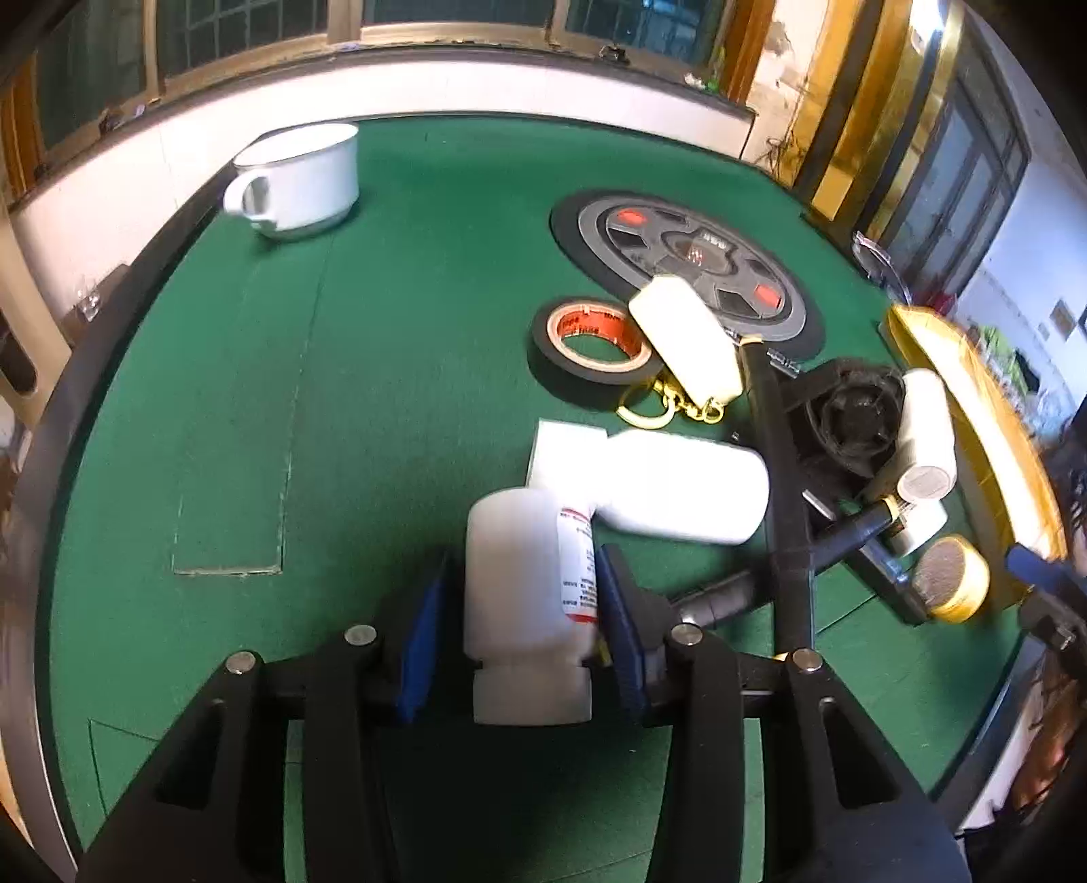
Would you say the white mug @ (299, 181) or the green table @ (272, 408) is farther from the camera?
The white mug
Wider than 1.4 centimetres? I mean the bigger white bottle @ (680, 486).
Yes
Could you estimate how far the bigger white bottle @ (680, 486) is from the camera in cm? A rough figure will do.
12 centimetres
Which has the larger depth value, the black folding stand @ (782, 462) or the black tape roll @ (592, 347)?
The black tape roll
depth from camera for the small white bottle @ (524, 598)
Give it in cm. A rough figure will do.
9 centimetres
